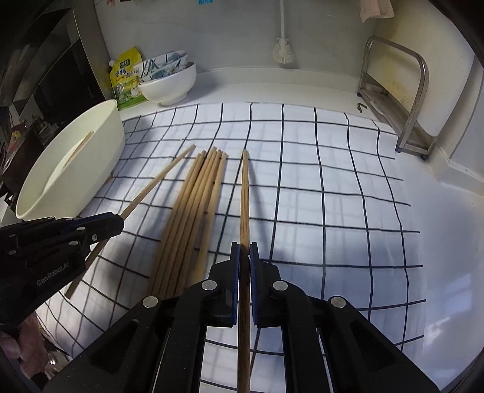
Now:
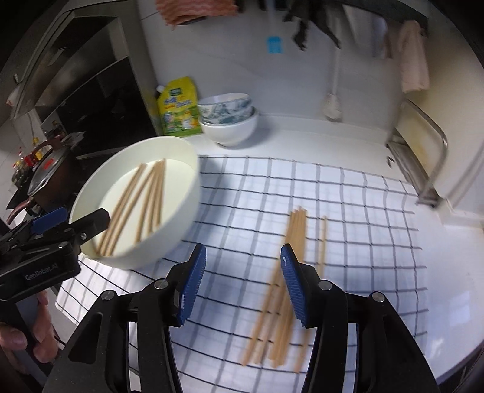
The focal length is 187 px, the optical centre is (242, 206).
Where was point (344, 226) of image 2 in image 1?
[282, 168]
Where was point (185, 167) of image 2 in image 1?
hidden
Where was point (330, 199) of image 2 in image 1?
[265, 138]
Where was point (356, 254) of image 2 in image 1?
[300, 205]
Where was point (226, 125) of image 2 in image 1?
[156, 80]
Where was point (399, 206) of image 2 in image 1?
[372, 148]
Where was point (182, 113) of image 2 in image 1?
[131, 82]
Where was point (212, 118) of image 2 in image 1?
[144, 76]
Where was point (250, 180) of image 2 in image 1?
[174, 129]
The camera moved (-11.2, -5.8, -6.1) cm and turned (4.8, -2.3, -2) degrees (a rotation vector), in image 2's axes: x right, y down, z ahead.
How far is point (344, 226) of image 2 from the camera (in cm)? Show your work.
Match in image 1: (282, 168)
Lens distortion: too large to triangulate
Depth by eye ≈ 26.8 cm
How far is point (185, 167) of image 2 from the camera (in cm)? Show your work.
Match in image 1: hidden, so can't triangulate
Depth by eye ≈ 36.5 cm
